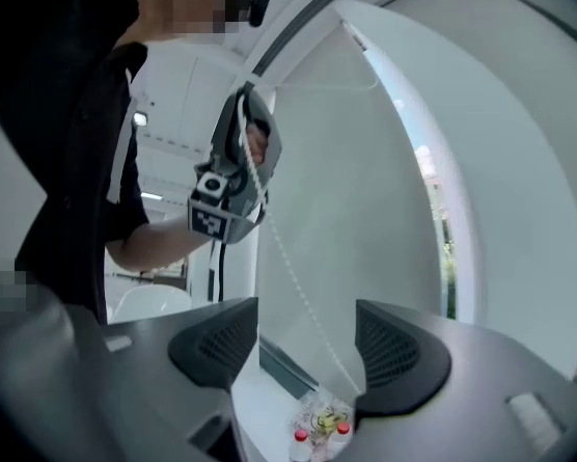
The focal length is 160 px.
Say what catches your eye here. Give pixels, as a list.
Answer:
- sill (264,419)

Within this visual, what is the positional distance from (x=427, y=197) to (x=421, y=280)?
148mm

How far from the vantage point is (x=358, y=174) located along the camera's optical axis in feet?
1.131

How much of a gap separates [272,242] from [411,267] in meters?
0.501

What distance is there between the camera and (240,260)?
0.744 m

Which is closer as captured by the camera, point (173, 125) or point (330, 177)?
point (330, 177)

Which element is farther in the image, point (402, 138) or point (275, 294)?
point (275, 294)

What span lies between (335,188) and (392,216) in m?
0.178

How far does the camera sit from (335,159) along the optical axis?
1.362ft

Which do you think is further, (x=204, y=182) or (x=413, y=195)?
(x=413, y=195)

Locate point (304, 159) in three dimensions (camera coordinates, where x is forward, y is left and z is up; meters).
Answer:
(0.543, -0.056, 0.265)

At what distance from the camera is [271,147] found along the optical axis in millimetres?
154

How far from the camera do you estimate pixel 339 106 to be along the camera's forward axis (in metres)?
0.427

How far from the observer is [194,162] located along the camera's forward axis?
2.380 m

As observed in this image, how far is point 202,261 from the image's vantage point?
206.8cm

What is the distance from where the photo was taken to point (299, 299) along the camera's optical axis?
1.518 ft

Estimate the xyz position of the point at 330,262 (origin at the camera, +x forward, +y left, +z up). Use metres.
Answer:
(0.383, -0.105, -0.080)

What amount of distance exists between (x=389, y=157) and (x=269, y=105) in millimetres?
1137
